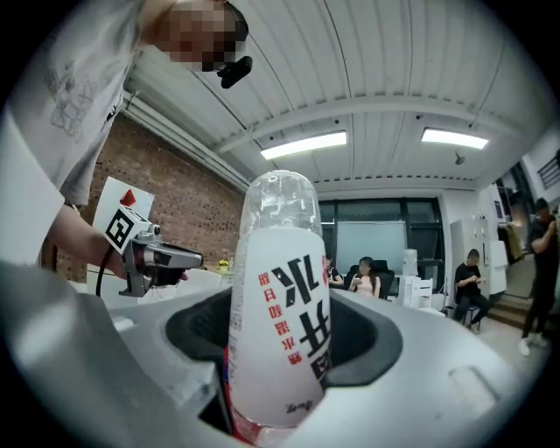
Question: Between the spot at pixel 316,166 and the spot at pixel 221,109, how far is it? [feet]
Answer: 6.4 ft.

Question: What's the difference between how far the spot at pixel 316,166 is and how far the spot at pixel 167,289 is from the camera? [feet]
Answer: 3.4 ft.

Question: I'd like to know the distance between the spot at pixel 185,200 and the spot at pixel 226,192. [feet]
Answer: 3.1 ft.

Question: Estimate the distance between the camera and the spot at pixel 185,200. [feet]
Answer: 6.3 ft.

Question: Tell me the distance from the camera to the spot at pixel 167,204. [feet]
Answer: 5.4 ft.

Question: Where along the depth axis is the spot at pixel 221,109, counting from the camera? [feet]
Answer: 4.7 ft.

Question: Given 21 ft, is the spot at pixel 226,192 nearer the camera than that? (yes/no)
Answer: Yes.

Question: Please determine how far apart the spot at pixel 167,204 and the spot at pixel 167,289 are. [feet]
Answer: 4.3 ft.

